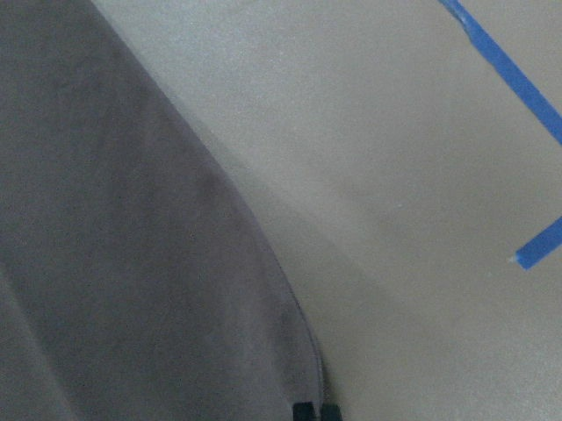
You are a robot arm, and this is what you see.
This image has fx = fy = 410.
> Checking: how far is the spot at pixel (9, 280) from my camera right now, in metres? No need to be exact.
0.21 m.
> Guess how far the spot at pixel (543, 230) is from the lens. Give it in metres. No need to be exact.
0.20 m.
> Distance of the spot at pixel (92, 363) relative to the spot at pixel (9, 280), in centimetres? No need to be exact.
6 cm.
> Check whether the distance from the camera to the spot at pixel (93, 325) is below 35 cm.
Yep.
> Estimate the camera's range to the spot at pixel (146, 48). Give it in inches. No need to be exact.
9 in.
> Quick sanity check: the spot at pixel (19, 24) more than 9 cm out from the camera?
Yep.
